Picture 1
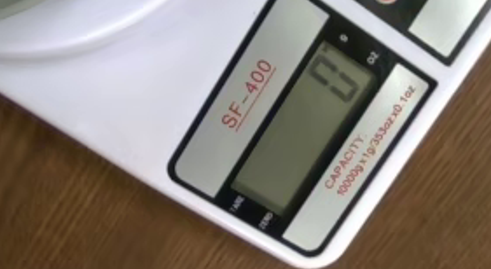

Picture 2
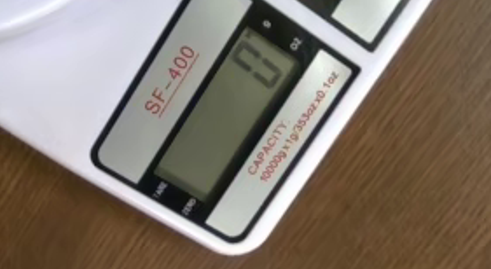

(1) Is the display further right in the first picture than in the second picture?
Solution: Yes
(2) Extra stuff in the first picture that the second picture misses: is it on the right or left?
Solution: Left
